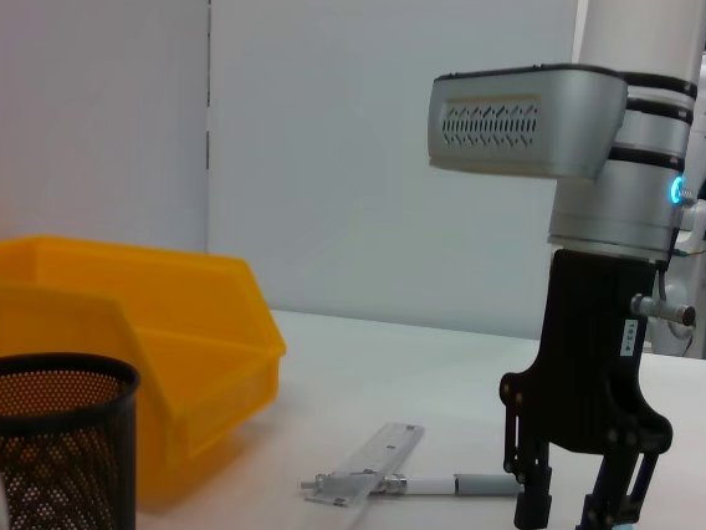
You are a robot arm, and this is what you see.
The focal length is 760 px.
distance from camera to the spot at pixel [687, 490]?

Its depth is about 0.480 m.

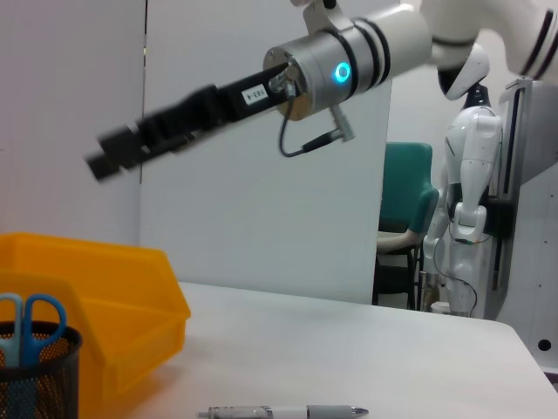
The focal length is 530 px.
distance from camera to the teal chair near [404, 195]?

Its depth is about 1.799 m.

